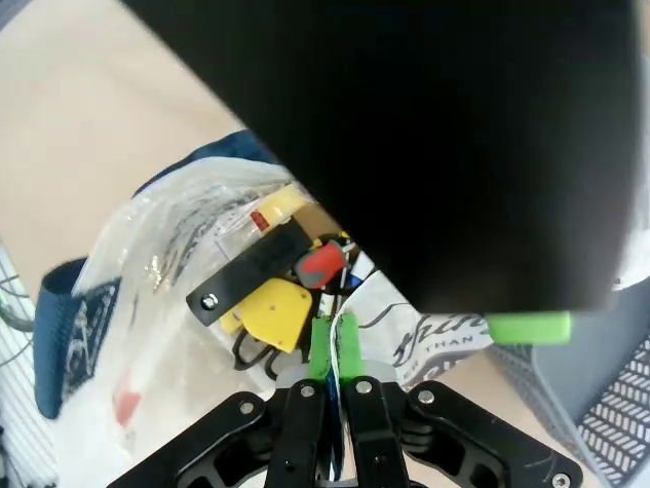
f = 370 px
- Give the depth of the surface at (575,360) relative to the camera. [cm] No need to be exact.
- About 38 cm
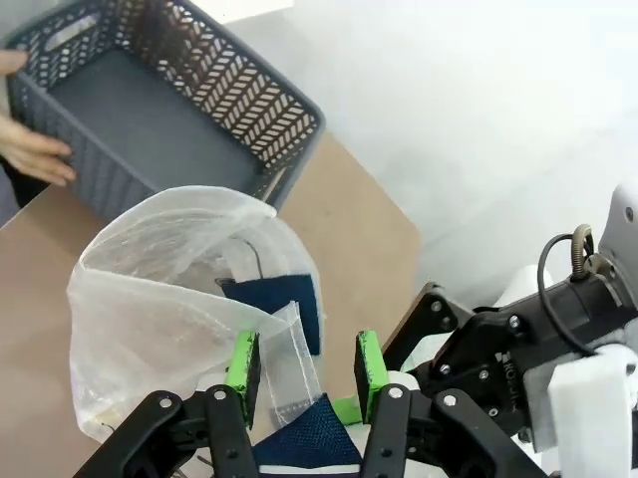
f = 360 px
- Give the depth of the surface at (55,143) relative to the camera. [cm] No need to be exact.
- About 29 cm
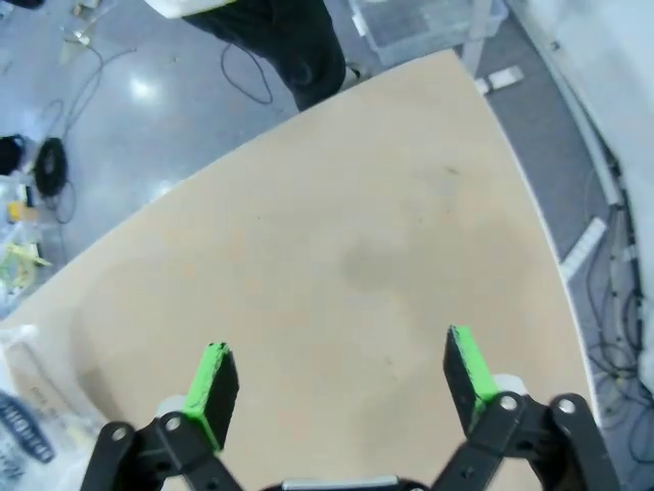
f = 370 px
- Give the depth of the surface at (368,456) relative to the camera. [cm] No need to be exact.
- About 40 cm
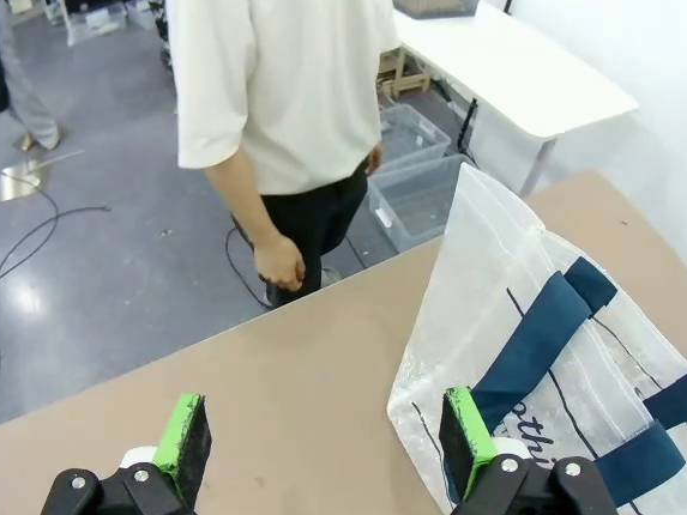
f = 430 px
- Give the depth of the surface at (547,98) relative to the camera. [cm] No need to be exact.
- About 91 cm
